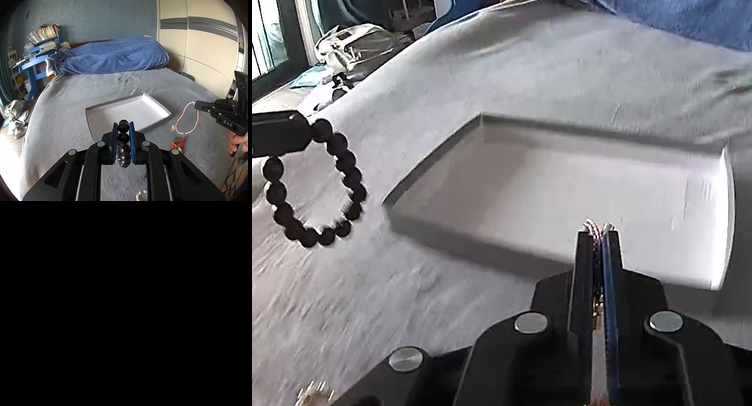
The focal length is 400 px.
Which object, the shallow white tray at x=443, y=178 or point x=564, y=57, has more distance to the camera? Answer: point x=564, y=57
camera distance: point x=269, y=260 less than point x=714, y=306? Answer: Nope.
i need the depth for point x=672, y=275
Give it in m. Roughly is fine. Answer: 0.29
What's the additional depth of point x=298, y=208 compared with point x=450, y=340 (m)? Roughly is fine. Answer: 0.15
How far does the shallow white tray at x=443, y=178 sit from point x=269, y=260 (m)? Roughly is fine. Answer: 0.21
